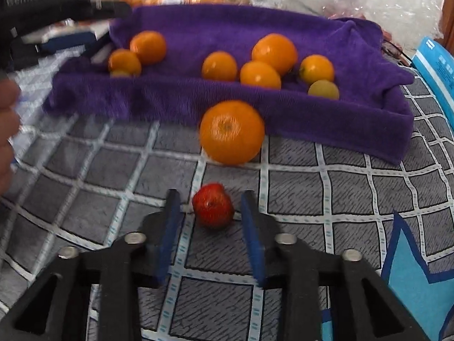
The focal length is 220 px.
the small red fruit span across: 21 mm
the small red fruit seen at x=213, y=209 to the checked cloth seen at x=315, y=183 straight line: 73 mm
